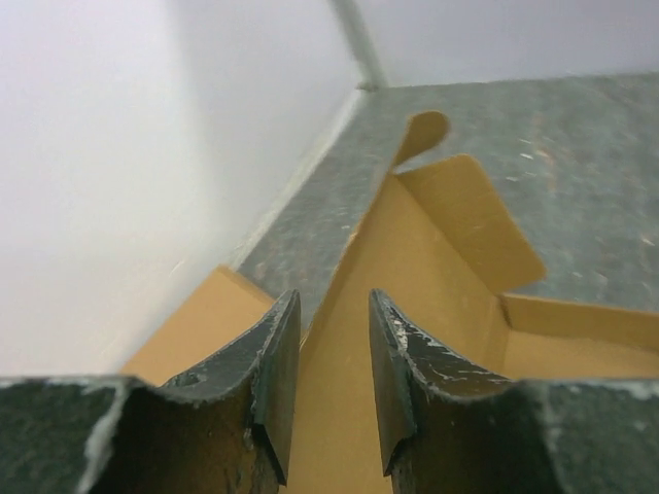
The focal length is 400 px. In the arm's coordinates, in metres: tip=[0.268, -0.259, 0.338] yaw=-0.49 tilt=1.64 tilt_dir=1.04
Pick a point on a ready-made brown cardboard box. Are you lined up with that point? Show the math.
Ready-made brown cardboard box: at (438, 242)
Going straight down, the gripper lands at: (487, 489)
Error right in the picture ≈ 0.028 m, ignoring height (the point only appears left of the landing spot because of the viewpoint)
Error up in the picture ≈ 0.151 m
Picture right, in the arm's axes = (cos(yaw), sin(yaw)) = (cos(-0.49), sin(-0.49)) = (0.882, -0.471)
Picture up, in the arm's axes = (-sin(yaw), cos(yaw)) = (0.471, 0.882)
Move = error right × picture right + error up × picture up = 0.028 × (0.882, -0.471) + 0.151 × (0.471, 0.882) = (0.096, 0.120) m
Target = tip + move = (0.268, -0.259) + (0.096, 0.120) = (0.364, -0.139) m
Length of the move = √(0.096² + 0.120²) = 0.154 m
Lined up (within 0.02 m)? 0.154 ≥ 0.02, so no
